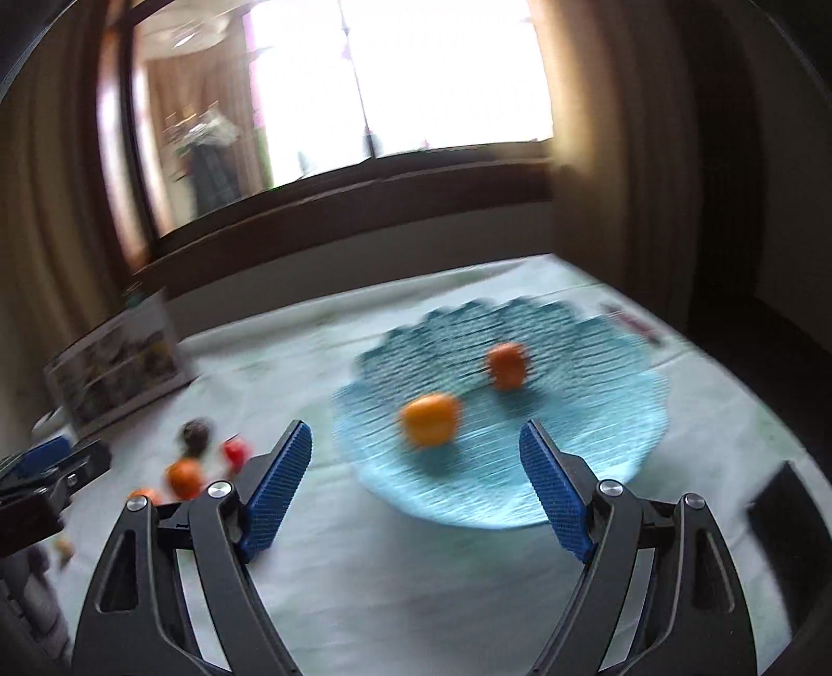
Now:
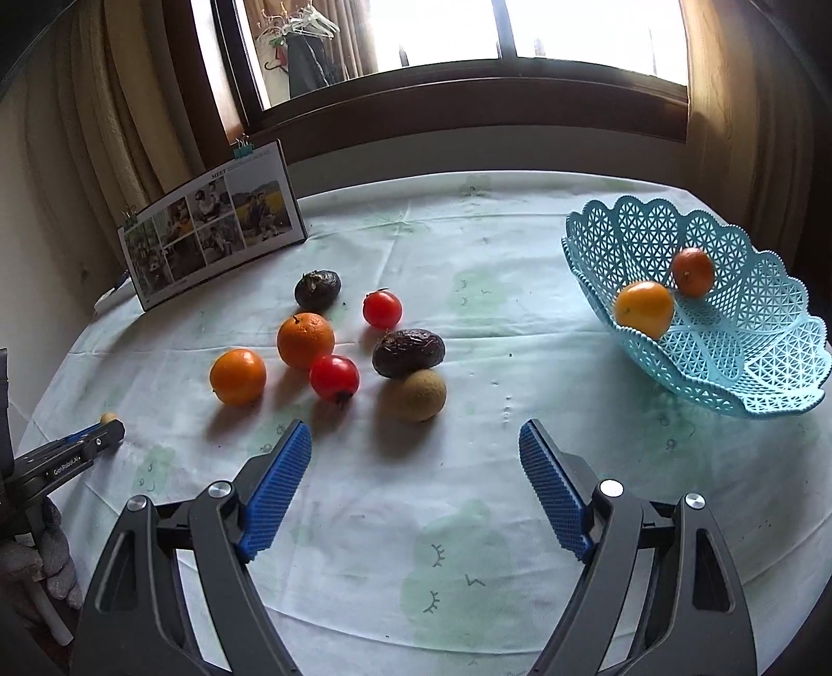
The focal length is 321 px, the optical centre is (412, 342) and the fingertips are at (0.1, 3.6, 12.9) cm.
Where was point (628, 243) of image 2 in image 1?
[433, 358]
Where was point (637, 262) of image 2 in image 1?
[445, 374]
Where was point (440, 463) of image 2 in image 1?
[273, 570]
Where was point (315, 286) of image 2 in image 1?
[191, 433]
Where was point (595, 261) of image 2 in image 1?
[392, 389]
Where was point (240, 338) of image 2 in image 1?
[145, 476]
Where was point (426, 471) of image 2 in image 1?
[263, 576]
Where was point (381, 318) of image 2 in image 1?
[234, 460]
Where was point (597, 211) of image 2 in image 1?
[395, 339]
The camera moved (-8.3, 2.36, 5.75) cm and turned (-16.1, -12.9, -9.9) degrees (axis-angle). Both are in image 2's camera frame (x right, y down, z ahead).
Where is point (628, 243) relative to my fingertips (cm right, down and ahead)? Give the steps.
Same point in image 1: (433, 358)
Lens distortion: too large to triangulate
Depth ≈ 20.9 cm
Right of the camera ≈ 17.6 cm
Down from the camera ≈ -8.1 cm
Offset = (right, down, depth) - fingertips = (17.6, -8.1, 20.9) - (0.1, 3.6, 12.9) = (17.5, -11.7, 8.0) cm
Would the fingertips close on that exact spot? no
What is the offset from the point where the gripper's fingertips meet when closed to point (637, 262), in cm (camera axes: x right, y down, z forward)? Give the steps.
Same point in image 1: (445, 374)
Lens distortion: too large to triangulate
Depth ≈ 20.7 cm
Right of the camera ≈ 18.3 cm
Down from the camera ≈ -6.4 cm
Offset = (right, down, depth) - fingertips = (18.3, -6.4, 20.7) - (0.1, 3.6, 12.9) = (18.2, -10.0, 7.8) cm
Would the fingertips close on that exact spot? no
